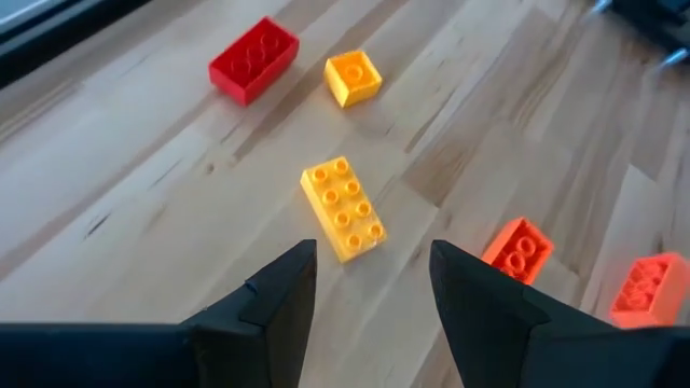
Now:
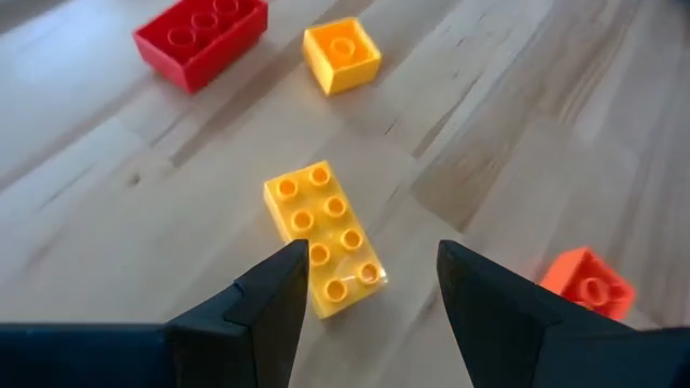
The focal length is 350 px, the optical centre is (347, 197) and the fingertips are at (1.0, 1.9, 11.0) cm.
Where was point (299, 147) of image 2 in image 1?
[322, 145]
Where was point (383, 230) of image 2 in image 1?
[383, 204]
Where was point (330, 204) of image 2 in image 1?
[349, 185]
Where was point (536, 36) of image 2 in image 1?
[500, 58]
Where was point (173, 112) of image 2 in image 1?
[232, 120]
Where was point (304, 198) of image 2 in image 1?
[331, 181]
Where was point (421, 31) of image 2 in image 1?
[411, 54]
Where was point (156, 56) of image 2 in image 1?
[223, 80]
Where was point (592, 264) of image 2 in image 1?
[526, 228]
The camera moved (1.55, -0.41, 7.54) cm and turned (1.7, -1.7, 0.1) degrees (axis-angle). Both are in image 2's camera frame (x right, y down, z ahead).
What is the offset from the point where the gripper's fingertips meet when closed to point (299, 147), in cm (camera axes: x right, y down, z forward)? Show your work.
In image 1: (322, 145)
Lens distortion: small
Corrected for the turn = (322, 145) rotated by (-1.7, 1.7, -0.1) degrees = (332, 156)
Parallax in x = 332 - 299 = 33 px
Pixels from centre = 332 - 347 = -15 px
Depth = (focal length * move right - pixels from centre * move ahead) / parallax = (350 * 1.55 - (-15) * 7.54) / 33 = (542.5 - (-113.1)) / 33 = 655.6 / 33 = 19.9 cm
Right of the camera = (x - centre x) * depth / focal length = (299 - 347) * 19.9 / 350 = -2.7 cm
Down from the camera = (y - centre y) * depth / focal length = (147 - 197) * 19.9 / 350 = -2.8 cm
From the fingertips = (right, down, depth) - fingertips = (-2.7, -2.8, 19.9) - (1.0, 1.9, 11.0) = (-3.7, -4.7, 8.9) cm
Between the fingers? no
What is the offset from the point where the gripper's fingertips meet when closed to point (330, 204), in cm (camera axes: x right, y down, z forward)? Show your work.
In image 1: (349, 185)
Lens distortion: small
Corrected for the turn = (349, 185) rotated by (-1.7, 1.7, -0.1) degrees = (359, 195)
Parallax in x = 359 - 330 = 29 px
Pixels from centre = 359 - 347 = 12 px
Depth = (focal length * move right - pixels from centre * move ahead) / parallax = (350 * 1.55 - 12 * 7.54) / 29 = (542.5 - 90.48) / 29 = 452.02 / 29 = 15.6 cm
Right of the camera = (x - centre x) * depth / focal length = (330 - 347) * 15.6 / 350 = -0.8 cm
Down from the camera = (y - centre y) * depth / focal length = (204 - 197) * 15.6 / 350 = 0.3 cm
From the fingertips = (right, down, depth) - fingertips = (-0.8, 0.3, 15.6) - (1.0, 1.9, 11.0) = (-1.8, -1.6, 4.6) cm
Between the fingers? no
